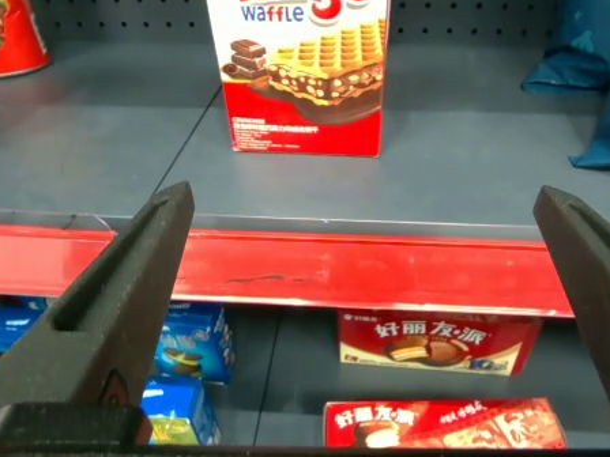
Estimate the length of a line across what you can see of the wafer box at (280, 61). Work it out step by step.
True size ≈ 10.3 cm
Edges: (218, 61), (384, 61)
Apparent size = 384 − 218 = 166 px
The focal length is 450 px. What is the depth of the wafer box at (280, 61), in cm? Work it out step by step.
Depth = focal length × true size / apparent size = 450 × 10.3 / 166 = 27.9 cm
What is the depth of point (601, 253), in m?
0.10
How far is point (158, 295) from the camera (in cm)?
9.7
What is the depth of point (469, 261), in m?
0.24
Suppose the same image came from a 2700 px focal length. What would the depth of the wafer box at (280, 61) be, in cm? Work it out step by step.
Depth = focal length × true size / apparent size = 2700 × 10.3 / 166 = 167.5 cm
